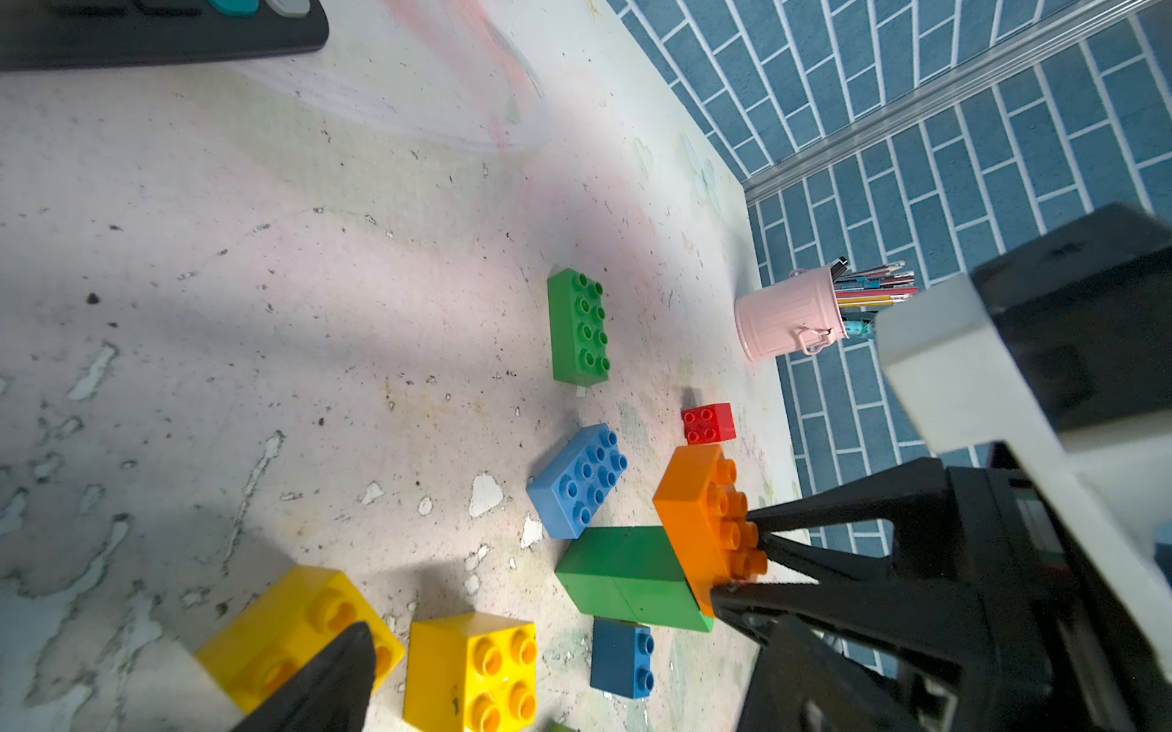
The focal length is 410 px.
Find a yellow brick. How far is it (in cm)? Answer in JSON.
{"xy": [473, 654], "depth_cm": 13.7}
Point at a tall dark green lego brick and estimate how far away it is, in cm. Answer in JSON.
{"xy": [575, 293], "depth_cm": 25.3}
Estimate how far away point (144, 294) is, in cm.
12.1
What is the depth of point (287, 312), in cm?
14.9
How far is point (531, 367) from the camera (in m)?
0.238
